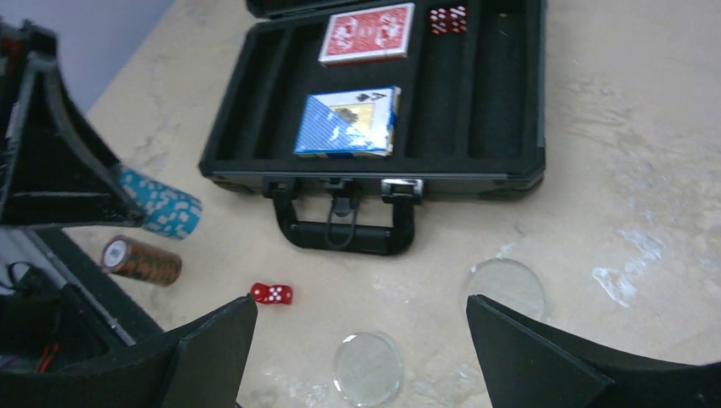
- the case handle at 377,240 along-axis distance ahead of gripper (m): 0.139
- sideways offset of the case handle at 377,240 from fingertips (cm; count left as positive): -1.3
